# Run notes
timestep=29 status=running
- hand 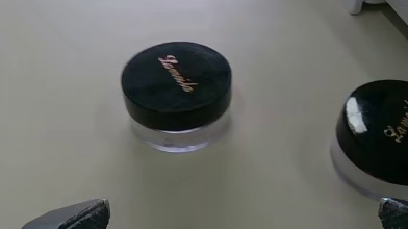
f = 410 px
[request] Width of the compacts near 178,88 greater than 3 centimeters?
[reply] Yes
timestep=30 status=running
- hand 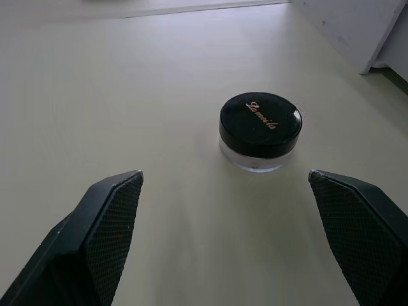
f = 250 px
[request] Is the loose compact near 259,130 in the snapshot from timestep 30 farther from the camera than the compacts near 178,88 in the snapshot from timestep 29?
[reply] No
